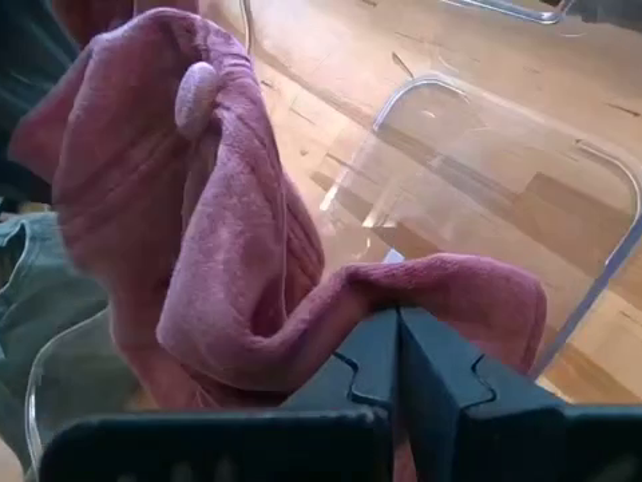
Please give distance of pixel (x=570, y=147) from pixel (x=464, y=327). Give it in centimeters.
It's about 12.5 centimeters.
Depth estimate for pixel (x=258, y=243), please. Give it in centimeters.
Somewhere near 10.8 centimeters.
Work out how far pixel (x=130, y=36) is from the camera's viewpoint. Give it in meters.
Somewhere near 0.120 meters.
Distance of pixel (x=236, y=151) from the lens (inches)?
Roughly 4.4 inches.
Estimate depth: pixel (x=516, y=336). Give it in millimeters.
The camera is 101 millimeters from pixel (x=516, y=336).
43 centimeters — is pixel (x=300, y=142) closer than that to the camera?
yes
